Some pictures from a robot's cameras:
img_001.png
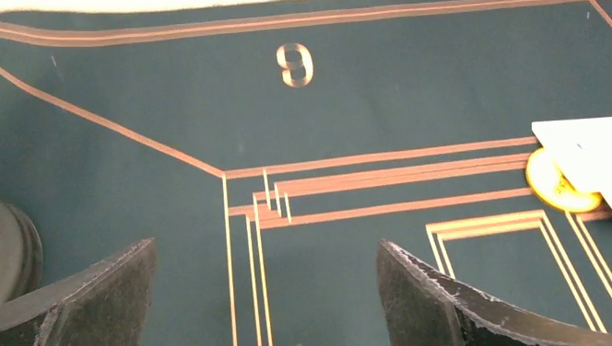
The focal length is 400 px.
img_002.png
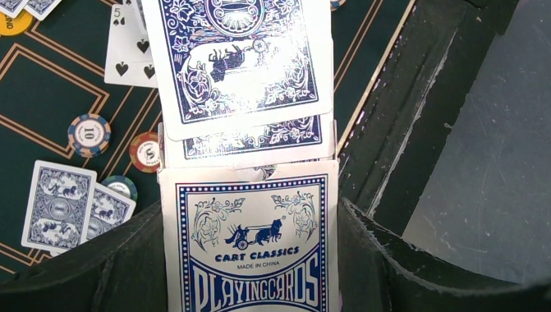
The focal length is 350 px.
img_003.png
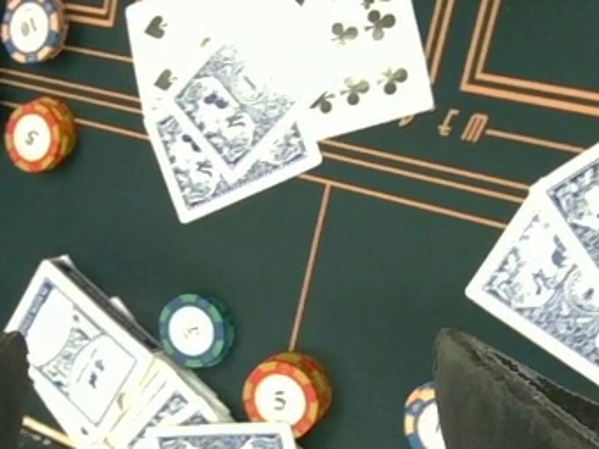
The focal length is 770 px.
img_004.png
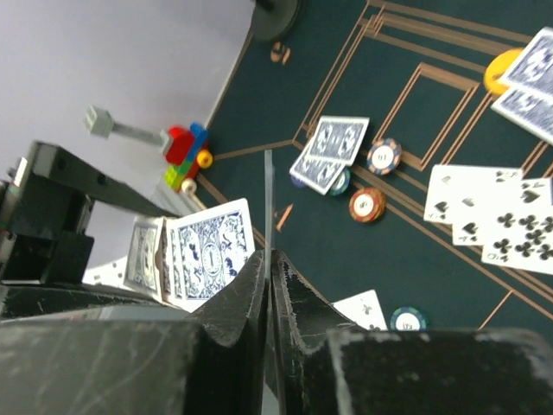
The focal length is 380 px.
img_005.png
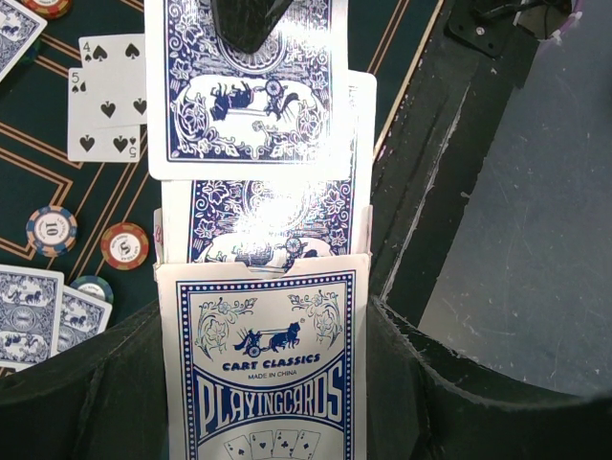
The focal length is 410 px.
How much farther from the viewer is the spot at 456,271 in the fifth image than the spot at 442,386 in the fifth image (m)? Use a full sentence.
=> Behind the spot at 442,386 in the fifth image, at a greater camera distance, sits the spot at 456,271 in the fifth image, by 0.374 m.
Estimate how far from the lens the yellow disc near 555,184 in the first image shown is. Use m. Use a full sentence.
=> The distance from the camera to the yellow disc near 555,184 in the first image shown is 0.264 m.
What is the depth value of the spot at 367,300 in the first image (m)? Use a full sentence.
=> Seen from the camera, the spot at 367,300 in the first image lies at a depth of 0.222 m.
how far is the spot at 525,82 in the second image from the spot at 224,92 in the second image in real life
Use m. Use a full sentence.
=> The distance separating the spot at 224,92 in the second image and the spot at 525,82 in the second image is roughly 0.483 m.
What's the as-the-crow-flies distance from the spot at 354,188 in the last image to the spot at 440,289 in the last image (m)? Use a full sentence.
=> The actual distance between the spot at 354,188 in the last image and the spot at 440,289 in the last image is close to 0.338 m.
